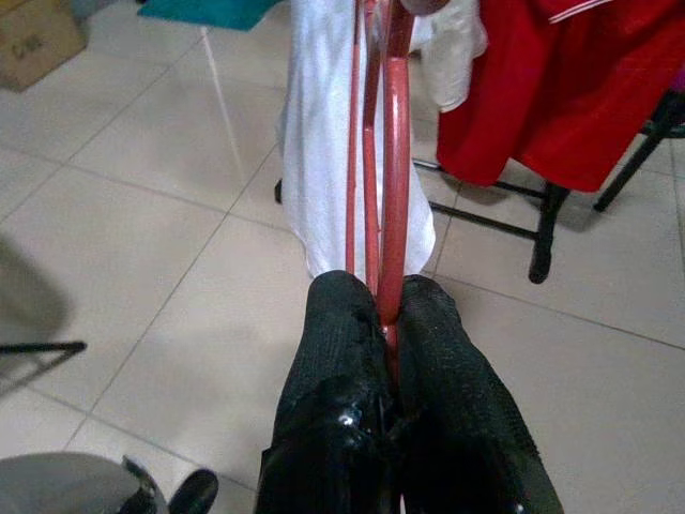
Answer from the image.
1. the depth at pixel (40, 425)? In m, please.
0.842m from the camera.
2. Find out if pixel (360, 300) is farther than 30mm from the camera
Yep
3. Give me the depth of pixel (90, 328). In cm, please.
Somewhere near 94.8cm.
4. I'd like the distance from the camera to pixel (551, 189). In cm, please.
Approximately 100.1cm.
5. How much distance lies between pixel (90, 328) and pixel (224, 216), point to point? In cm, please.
It's about 39.5cm.
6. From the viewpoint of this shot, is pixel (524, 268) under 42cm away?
Nope
